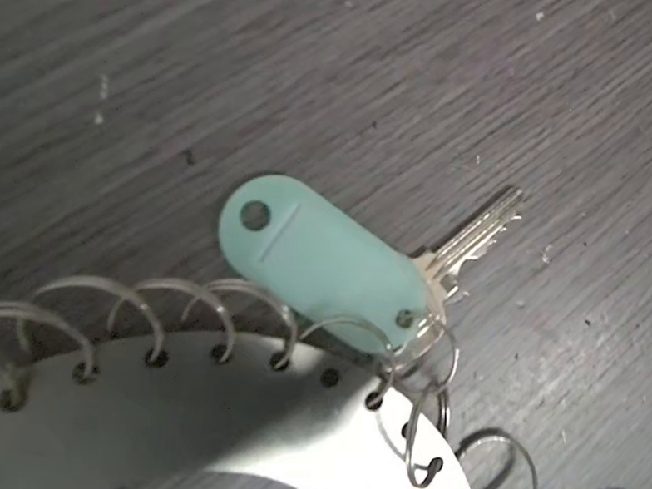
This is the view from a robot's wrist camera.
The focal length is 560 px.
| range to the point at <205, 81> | 0.125 m |
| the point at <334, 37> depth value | 0.128 m |
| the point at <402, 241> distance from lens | 0.135 m |
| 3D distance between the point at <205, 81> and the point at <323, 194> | 0.032 m |
